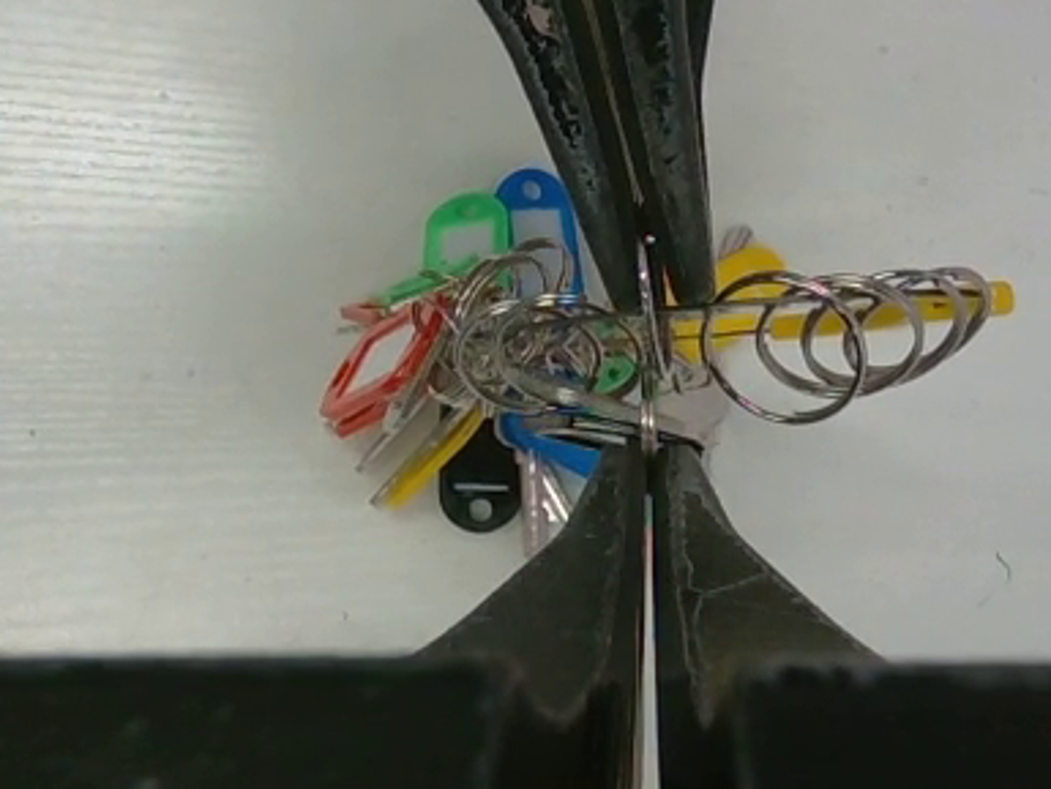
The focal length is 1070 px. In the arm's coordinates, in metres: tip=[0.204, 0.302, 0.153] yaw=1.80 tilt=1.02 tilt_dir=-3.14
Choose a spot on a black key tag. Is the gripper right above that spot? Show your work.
Black key tag: pixel (481, 479)
Spot straight below the gripper: (481, 455)
Offset right in the picture ≈ 0.001 m
Offset up in the picture ≈ -0.006 m
Picture right, in the arm's axes = (cos(yaw), sin(yaw)) = (cos(1.80), sin(1.80)) = (-0.227, 0.974)
Picture up, in the arm's axes = (-sin(yaw), cos(yaw)) = (-0.974, -0.227)
Move = offset right × picture right + offset up × picture up = 0.001 × (-0.227, 0.974) + (-0.006) × (-0.974, -0.227) = (0.006, 0.002) m
Target = tip + move = (0.204, 0.302) + (0.006, 0.002) = (0.210, 0.304) m
Length of the move = √(0.006² + 0.002²) = 0.006 m
Lined up (within 0.02 m)? 0.006 < 0.02, so yes
